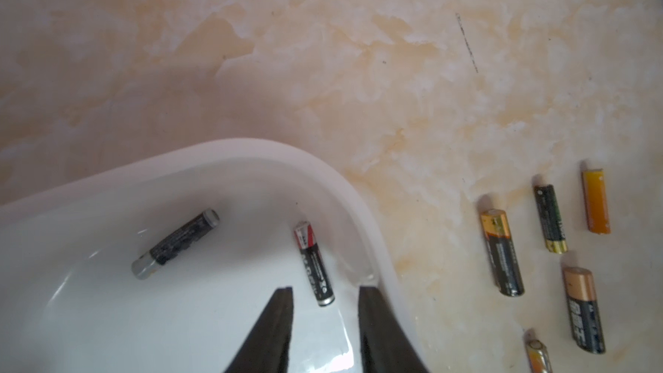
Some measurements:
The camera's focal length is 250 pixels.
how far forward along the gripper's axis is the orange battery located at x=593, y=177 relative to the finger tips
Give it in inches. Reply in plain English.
The approach-axis offset between the TCP and the orange battery located at x=593, y=177 is 3.7 in.
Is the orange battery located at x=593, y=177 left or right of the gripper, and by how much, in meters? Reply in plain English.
For the fingers to line up with the orange battery located at x=593, y=177, the hand should shift 0.198 m right.
